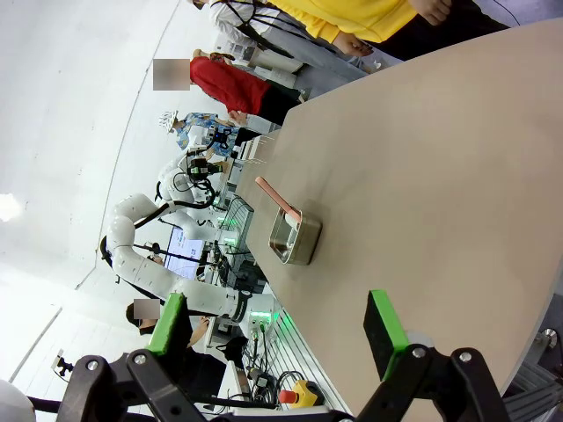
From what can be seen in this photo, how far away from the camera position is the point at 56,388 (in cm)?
211.7

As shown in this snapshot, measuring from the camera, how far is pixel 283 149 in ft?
3.877

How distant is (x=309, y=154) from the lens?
911 mm

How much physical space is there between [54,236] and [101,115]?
1.978 m

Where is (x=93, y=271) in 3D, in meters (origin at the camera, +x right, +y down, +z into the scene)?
(-3.080, 0.882, 4.461)

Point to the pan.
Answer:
(295,240)

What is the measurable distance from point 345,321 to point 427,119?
14.20 inches

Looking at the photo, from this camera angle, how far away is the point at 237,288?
231.9 centimetres

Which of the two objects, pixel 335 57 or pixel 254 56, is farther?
pixel 254 56

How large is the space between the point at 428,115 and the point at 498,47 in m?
0.163

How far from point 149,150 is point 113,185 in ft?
2.466

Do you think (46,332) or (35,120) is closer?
(46,332)

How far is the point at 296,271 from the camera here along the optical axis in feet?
2.526

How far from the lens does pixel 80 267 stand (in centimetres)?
424.5

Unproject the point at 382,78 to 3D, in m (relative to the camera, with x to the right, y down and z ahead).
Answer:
(0.210, -0.296, 0.617)

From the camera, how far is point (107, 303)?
387.3 centimetres

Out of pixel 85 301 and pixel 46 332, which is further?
pixel 85 301

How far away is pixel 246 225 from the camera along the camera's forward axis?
7.384ft

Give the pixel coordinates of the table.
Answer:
[440, 176]
